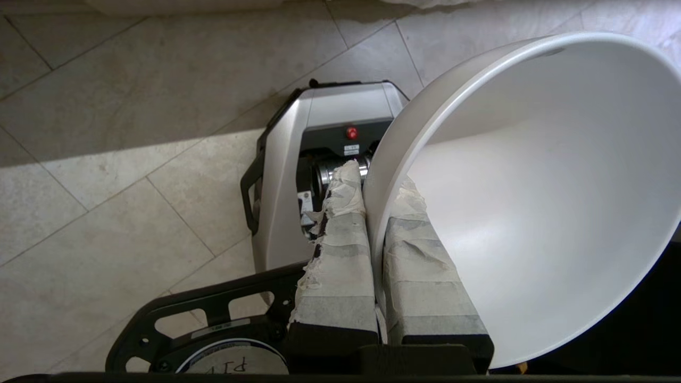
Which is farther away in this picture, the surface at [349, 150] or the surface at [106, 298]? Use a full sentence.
Of the surface at [349, 150] and the surface at [106, 298], the one sitting further away is the surface at [106, 298].

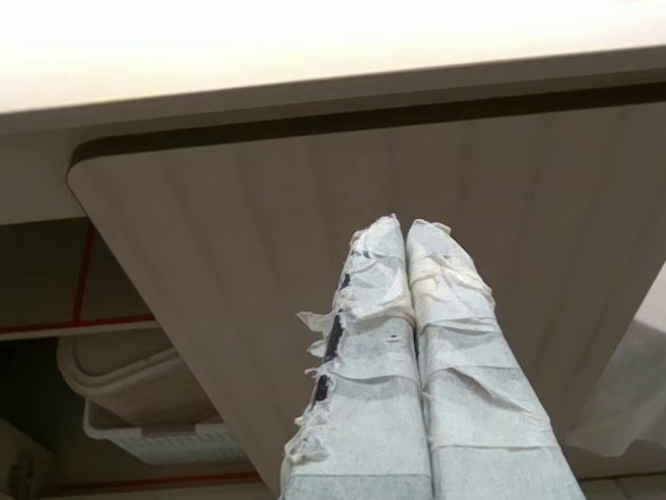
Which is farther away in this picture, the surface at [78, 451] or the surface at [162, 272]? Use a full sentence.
Of the surface at [78, 451] and the surface at [162, 272], the one sitting further away is the surface at [78, 451].

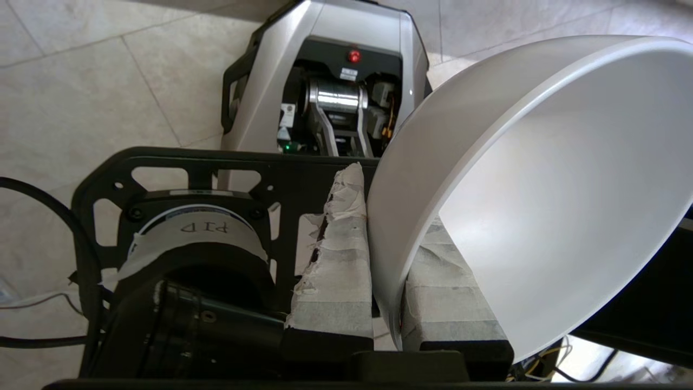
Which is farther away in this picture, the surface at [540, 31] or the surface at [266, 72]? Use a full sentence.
Of the surface at [540, 31] and the surface at [266, 72], the one sitting further away is the surface at [540, 31].

